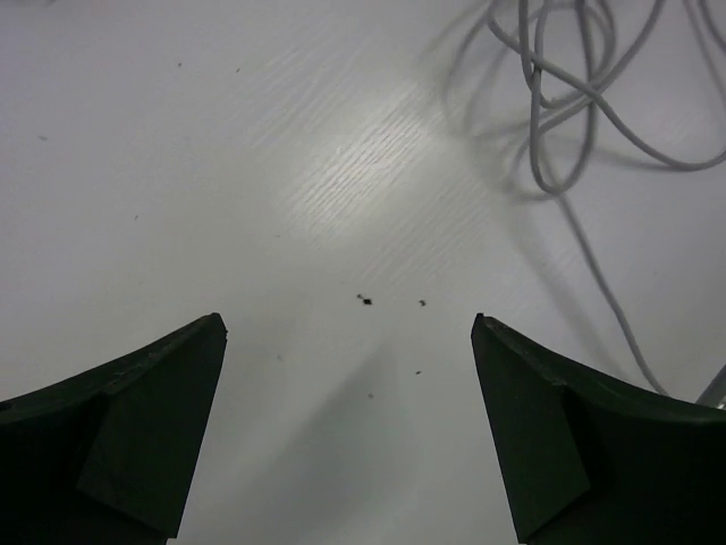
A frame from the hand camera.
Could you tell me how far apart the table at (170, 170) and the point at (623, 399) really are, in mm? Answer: 216 mm.
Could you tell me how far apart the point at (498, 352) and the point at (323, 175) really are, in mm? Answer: 147 mm.
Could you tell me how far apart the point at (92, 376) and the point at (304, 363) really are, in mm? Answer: 143 mm.
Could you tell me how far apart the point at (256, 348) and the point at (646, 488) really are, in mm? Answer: 193 mm.
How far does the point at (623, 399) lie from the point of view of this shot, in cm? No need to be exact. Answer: 8 cm.
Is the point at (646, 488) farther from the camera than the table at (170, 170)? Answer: No.
